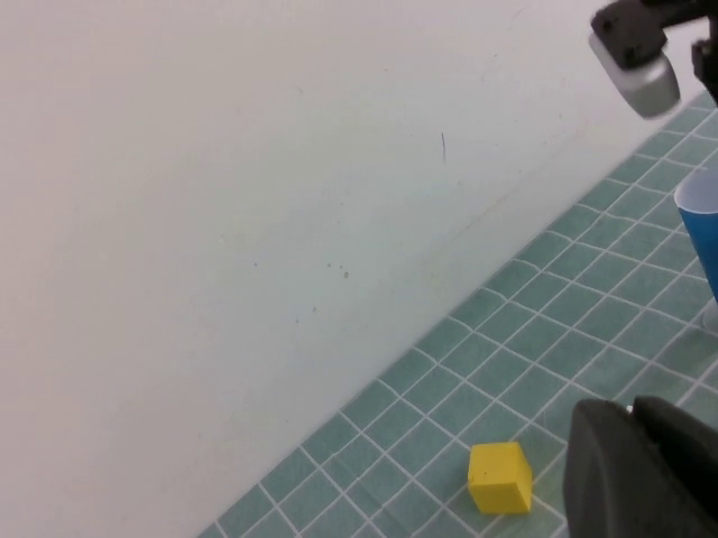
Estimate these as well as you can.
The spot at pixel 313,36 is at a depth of 54.9 centimeters.
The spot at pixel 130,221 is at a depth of 51.1 centimeters.
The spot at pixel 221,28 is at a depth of 50.8 centimeters.
